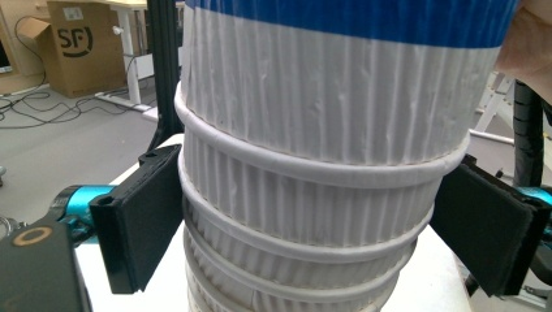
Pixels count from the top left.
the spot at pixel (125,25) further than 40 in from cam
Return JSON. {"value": true}
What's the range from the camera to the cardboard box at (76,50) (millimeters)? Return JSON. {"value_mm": 2008}
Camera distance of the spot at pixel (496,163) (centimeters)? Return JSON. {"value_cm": 208.7}
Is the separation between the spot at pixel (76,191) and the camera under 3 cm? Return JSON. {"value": false}
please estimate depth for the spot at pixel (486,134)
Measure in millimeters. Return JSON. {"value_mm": 2462}
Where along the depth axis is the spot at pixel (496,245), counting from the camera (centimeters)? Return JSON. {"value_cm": 7.1}
